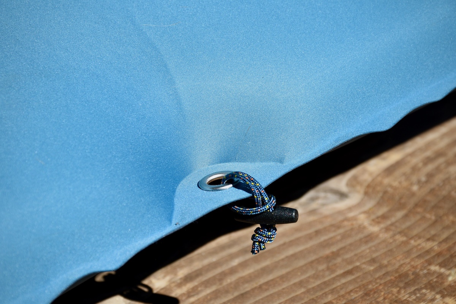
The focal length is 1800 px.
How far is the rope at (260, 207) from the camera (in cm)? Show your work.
Endpoints: (228, 173), (265, 248)
True span: about 3.7 cm
Span in pixels = sqrt((265 - 228)^2 + (248 - 173)^2) = 84 px
Depth = focal length * true span / span in pixels = 1800 * 3.7 / 84 = 79.3 cm
